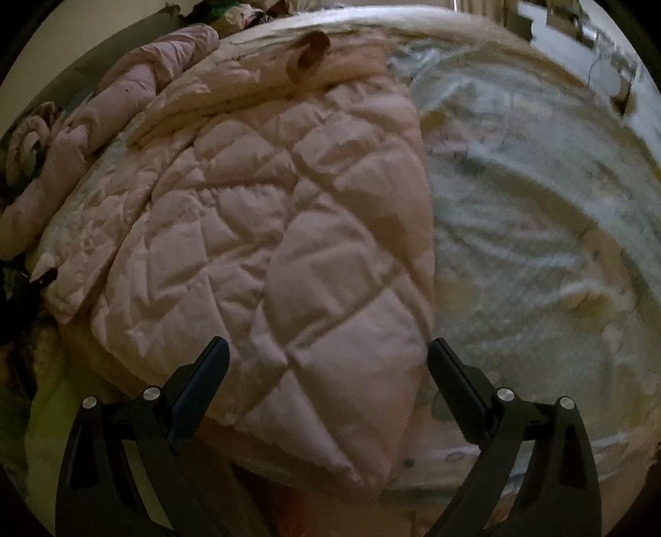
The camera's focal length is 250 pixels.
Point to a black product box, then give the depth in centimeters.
I can't answer that: there isn't a black product box in the photo.

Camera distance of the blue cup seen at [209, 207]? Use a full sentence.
I can't answer that: there isn't a blue cup in the photo.

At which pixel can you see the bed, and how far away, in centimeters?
[536, 247], 13.8 cm

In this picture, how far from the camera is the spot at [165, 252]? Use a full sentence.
The spot at [165, 252] sits 15.6 cm from the camera.

